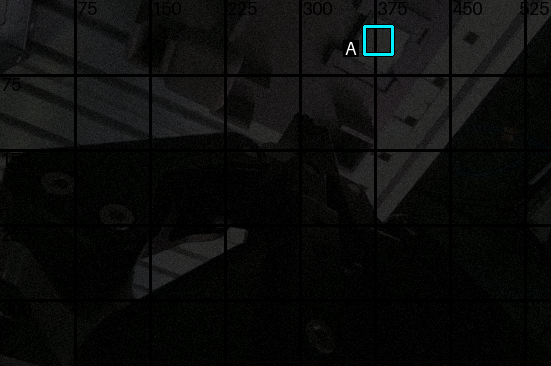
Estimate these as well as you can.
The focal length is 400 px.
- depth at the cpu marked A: 11 inches
